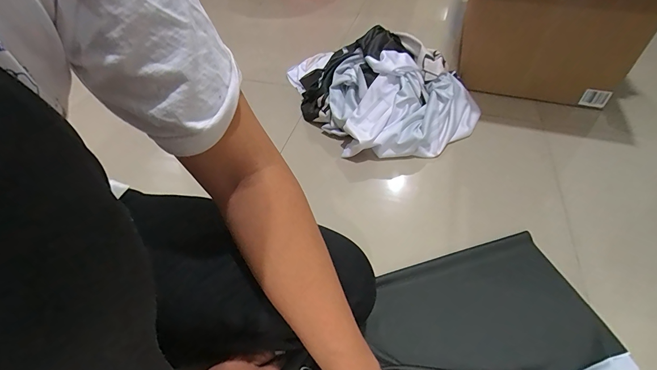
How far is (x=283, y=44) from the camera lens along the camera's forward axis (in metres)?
1.74

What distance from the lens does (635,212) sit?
106.0 cm

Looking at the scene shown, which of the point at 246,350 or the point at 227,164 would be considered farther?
the point at 246,350

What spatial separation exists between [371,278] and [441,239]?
0.23m

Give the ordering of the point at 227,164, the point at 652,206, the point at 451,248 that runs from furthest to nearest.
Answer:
the point at 652,206, the point at 451,248, the point at 227,164

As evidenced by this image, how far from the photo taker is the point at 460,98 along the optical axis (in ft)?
2.80

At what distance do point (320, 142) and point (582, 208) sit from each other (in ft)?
2.95

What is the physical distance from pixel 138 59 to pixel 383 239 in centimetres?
49.6

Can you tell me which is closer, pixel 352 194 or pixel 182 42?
pixel 182 42

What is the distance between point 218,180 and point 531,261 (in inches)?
21.28

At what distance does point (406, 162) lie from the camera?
78.4 centimetres

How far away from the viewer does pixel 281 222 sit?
341 mm

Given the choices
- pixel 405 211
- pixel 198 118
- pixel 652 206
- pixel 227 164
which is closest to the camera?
pixel 198 118

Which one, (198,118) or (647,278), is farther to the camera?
(647,278)

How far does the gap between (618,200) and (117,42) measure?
50.86 inches

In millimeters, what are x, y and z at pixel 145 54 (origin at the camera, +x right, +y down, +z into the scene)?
(-126, -90, 239)

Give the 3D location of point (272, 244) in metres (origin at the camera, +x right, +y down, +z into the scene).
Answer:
(-0.055, 0.059, 0.344)

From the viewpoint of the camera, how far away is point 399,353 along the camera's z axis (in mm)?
491

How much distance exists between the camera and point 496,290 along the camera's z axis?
1.830ft

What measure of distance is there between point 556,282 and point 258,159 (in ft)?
1.74

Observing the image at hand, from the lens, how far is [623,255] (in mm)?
1213

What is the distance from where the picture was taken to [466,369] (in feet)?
1.56

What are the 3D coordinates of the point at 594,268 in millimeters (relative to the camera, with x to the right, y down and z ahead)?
(988, 308, 1292)
